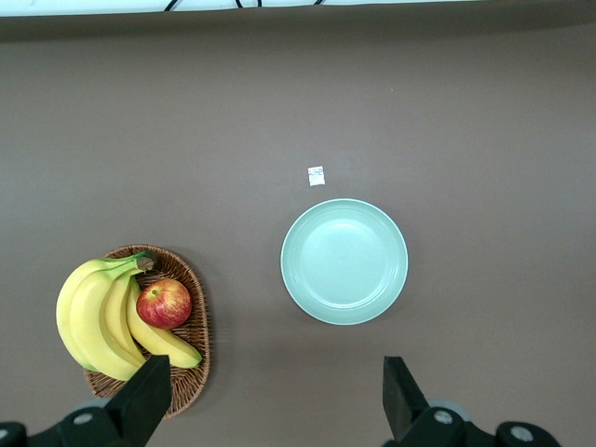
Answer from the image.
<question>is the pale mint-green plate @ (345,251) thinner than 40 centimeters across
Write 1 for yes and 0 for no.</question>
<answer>1</answer>
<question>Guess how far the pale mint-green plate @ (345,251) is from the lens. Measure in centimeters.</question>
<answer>~58.0 centimeters.</answer>
